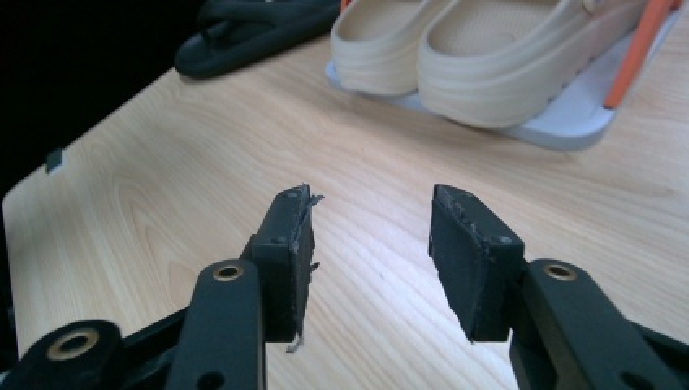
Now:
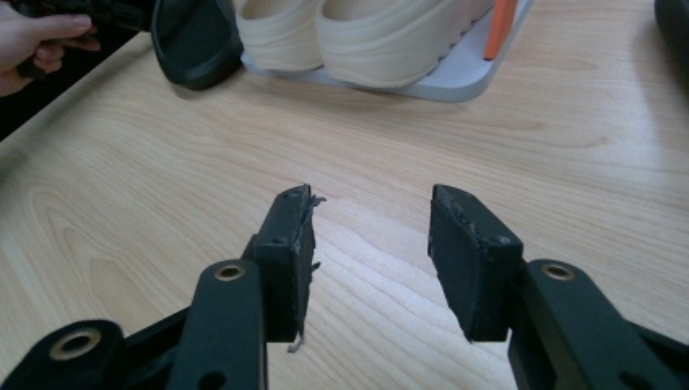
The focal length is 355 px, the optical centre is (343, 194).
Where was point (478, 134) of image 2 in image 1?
[590, 191]
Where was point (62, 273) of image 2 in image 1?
[143, 272]
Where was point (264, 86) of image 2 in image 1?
[347, 105]
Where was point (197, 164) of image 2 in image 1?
[276, 180]
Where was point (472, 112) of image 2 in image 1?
[582, 165]
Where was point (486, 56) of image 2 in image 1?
[607, 103]
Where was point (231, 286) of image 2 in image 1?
on the gripper
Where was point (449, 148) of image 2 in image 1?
[554, 204]
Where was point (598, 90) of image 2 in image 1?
out of view
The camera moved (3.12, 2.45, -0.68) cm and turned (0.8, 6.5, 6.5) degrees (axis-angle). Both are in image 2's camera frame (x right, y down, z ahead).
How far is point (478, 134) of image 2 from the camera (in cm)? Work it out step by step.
Same point in image 1: (590, 191)
Lens distortion: small
Without the rotation = (590, 191) rotated by (-0.8, -6.5, -6.5) degrees = (533, 172)
Disparity in x = 533 - 478 = 55 px
Pixels from centre = 533 - 343 = 190 px
Depth = (focal length * move right - pixels from centre * move ahead) / disparity = (355 * 3.12 - 190 * (-0.68)) / 55 = (1107.6 - (-129.2)) / 55 = 1236.8 / 55 = 22.5 cm
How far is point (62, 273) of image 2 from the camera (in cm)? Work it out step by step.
Same point in image 1: (143, 272)
Lens distortion: small
Without the rotation = (143, 272) rotated by (-0.8, -6.5, -6.5) degrees = (97, 309)
Disparity in y = 309 - 273 = 36 px
Pixels from centre = 309 - 194 = 115 px
Depth = (focal length * move down - pixels from centre * move ahead) / disparity = (355 * 2.45 - 115 * (-0.68)) / 36 = (869.75 - (-78.2)) / 36 = 947.95 / 36 = 26.3 cm
